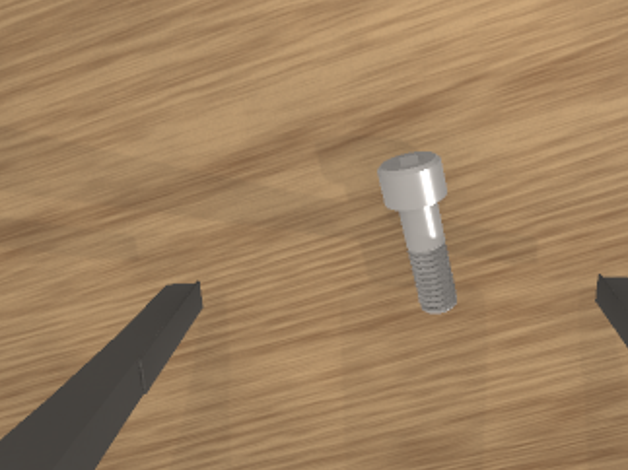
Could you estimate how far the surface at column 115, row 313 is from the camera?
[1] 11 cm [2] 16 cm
2
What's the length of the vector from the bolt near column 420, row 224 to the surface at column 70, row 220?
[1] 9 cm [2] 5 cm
1
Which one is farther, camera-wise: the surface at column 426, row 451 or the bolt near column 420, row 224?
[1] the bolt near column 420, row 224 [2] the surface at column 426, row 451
2
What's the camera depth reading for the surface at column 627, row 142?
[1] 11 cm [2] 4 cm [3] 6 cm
1
